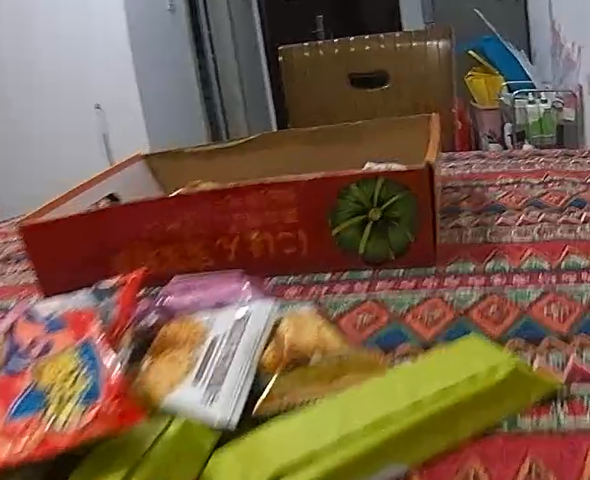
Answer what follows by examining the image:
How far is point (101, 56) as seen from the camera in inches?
110.41

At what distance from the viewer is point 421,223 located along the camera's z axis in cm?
35.3

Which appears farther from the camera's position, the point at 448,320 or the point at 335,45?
the point at 335,45

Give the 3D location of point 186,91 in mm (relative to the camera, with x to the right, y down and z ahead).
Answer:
(-690, -951, 3463)

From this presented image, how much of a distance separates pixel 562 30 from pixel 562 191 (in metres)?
1.911

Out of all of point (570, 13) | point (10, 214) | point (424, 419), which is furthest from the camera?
point (10, 214)

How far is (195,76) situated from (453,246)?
346.1 centimetres

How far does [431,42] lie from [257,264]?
0.999 meters

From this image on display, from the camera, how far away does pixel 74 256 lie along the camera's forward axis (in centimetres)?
42.4

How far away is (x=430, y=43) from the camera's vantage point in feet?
3.976

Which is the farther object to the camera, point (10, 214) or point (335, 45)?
point (10, 214)

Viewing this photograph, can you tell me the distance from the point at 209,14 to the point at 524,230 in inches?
159.40

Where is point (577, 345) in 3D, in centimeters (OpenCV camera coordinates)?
(13.8, 4.8, 25.1)

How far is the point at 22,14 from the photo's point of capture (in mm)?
2786

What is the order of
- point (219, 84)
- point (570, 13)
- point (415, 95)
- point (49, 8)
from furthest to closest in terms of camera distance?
point (219, 84), point (49, 8), point (570, 13), point (415, 95)

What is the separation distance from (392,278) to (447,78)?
3.170ft

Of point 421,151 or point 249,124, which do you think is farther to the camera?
point 249,124

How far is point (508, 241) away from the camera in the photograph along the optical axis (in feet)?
1.271

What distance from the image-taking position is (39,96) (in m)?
2.945

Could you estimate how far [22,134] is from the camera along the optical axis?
120.15 inches

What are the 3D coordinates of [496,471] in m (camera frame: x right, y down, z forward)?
(0.073, 0.083, 0.184)

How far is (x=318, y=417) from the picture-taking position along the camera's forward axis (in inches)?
8.07

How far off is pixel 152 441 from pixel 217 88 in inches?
159.56
